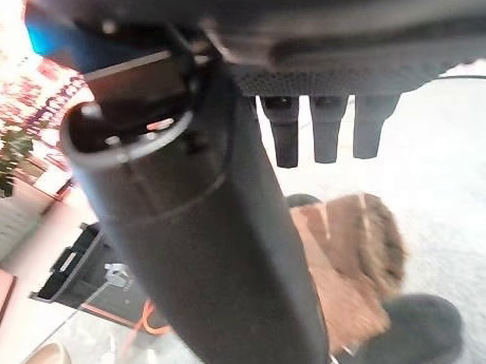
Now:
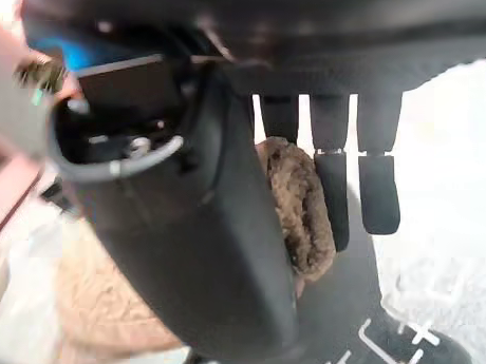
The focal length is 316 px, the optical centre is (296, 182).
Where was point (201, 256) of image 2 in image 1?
on the gripper
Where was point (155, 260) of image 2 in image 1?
on the gripper
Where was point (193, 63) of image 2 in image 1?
on the gripper
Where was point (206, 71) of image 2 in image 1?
on the gripper
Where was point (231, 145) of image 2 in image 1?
on the gripper
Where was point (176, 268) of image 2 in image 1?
on the gripper
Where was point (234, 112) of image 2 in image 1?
on the gripper
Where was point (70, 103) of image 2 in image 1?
on the gripper
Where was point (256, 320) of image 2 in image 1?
on the gripper
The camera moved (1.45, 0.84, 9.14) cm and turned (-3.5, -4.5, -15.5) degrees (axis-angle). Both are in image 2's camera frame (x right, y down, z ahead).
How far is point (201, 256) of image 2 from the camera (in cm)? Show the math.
Same point in image 1: it moves with the camera, so can't triangulate
Depth ≈ 6.6 cm
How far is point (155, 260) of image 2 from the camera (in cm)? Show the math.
Same point in image 1: it moves with the camera, so can't triangulate
Depth ≈ 6.4 cm
